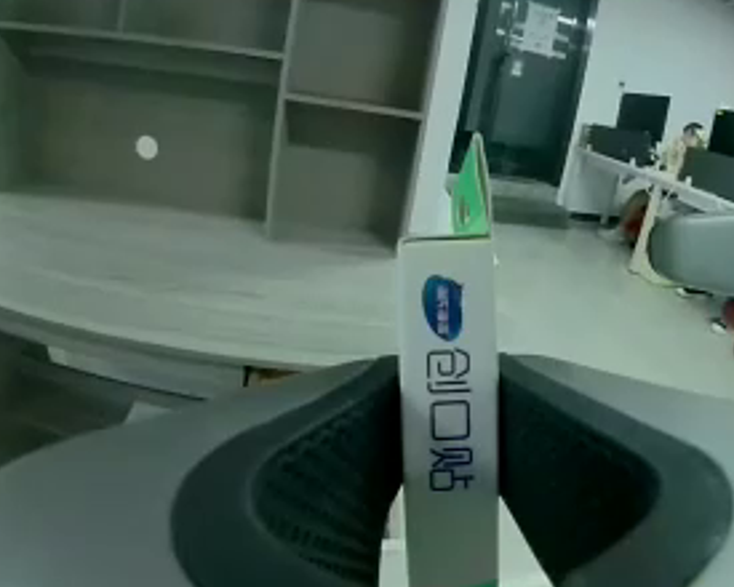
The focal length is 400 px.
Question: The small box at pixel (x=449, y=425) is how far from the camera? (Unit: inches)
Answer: 4.3 in

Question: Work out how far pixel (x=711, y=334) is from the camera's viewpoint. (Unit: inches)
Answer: 76.9 in

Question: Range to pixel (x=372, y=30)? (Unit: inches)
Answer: 26.2 in

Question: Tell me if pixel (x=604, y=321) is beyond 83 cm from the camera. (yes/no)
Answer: yes

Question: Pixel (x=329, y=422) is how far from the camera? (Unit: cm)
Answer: 9.1 cm

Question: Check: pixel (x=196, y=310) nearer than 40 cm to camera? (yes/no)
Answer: no

